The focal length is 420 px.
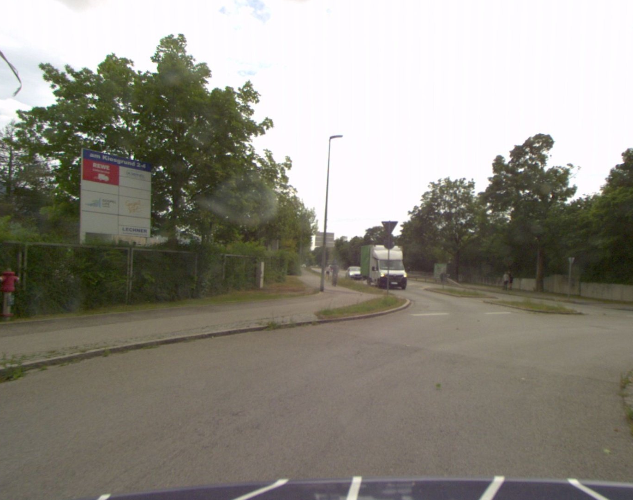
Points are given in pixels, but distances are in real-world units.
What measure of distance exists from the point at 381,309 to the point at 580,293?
27.0 meters

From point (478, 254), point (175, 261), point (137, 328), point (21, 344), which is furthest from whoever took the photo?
point (478, 254)

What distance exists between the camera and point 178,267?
14.8 metres

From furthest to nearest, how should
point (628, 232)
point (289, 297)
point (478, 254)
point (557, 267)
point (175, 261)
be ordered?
point (478, 254), point (557, 267), point (628, 232), point (289, 297), point (175, 261)

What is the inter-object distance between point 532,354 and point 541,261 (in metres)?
31.3

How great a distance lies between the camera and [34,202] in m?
36.3

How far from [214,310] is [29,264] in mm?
4519

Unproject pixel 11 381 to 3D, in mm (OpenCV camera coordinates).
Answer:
(-3890, 1712, 5778)

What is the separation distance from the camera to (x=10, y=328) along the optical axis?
31.1 ft

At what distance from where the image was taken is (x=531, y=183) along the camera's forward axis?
32038mm

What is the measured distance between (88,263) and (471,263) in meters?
47.2

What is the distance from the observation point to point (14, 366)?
6376 mm

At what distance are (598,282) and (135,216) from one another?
105 ft

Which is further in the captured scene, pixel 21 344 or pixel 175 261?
pixel 175 261

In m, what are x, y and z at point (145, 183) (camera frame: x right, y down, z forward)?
(-5.37, -2.08, 14.14)

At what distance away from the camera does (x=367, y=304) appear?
16.4 meters

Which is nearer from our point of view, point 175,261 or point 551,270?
point 175,261

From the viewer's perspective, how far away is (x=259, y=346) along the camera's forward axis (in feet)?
28.2

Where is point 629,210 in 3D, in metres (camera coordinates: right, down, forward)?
(16.79, -2.12, 20.97)

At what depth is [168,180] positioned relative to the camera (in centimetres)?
1703

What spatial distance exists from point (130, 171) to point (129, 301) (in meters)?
4.05

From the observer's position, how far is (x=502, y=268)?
146 ft

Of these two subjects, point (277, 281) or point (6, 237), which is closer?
point (6, 237)
